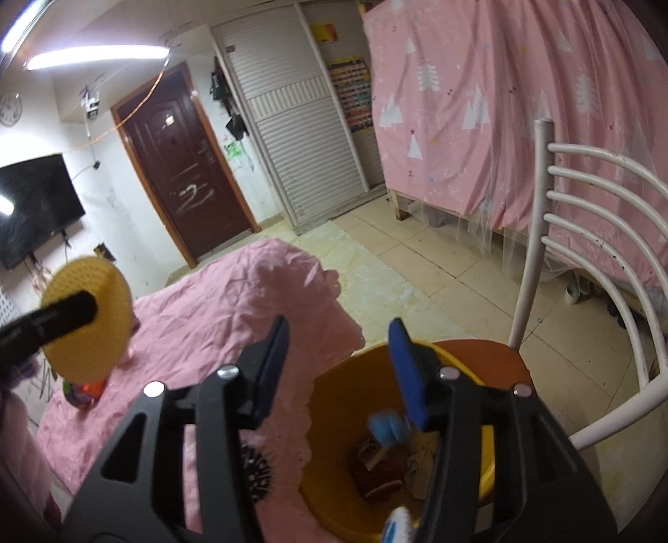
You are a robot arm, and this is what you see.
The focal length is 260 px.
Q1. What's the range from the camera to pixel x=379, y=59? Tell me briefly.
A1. Around 1.21 meters.

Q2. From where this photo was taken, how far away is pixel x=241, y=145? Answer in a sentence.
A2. The camera is 2.21 meters from pixel x=241, y=145.

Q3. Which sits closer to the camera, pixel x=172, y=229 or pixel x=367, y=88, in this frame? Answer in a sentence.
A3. The nearer one is pixel x=367, y=88.

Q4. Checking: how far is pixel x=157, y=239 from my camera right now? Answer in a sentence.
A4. The depth is 2.23 meters.

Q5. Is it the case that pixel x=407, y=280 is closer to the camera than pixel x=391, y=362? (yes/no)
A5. No.

